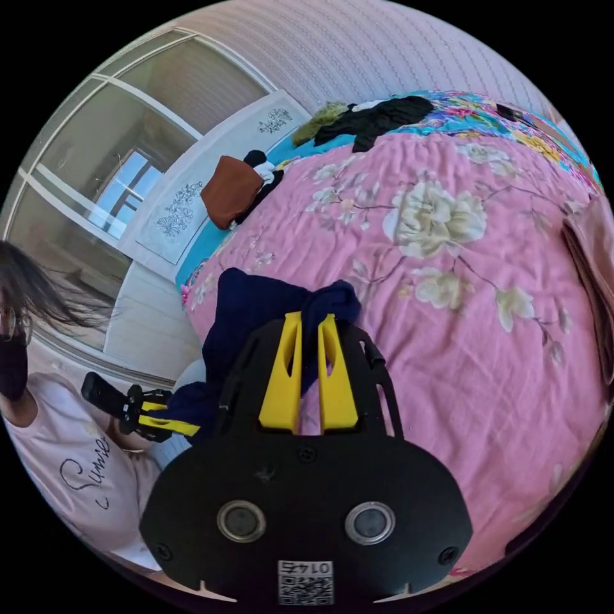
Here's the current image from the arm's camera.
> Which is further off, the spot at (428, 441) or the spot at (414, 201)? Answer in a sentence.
Of the spot at (428, 441) and the spot at (414, 201), the more remote from the camera is the spot at (414, 201).
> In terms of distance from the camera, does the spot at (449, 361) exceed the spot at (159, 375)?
no
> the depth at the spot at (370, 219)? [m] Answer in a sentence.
The range from the camera to the spot at (370, 219) is 0.258 meters.
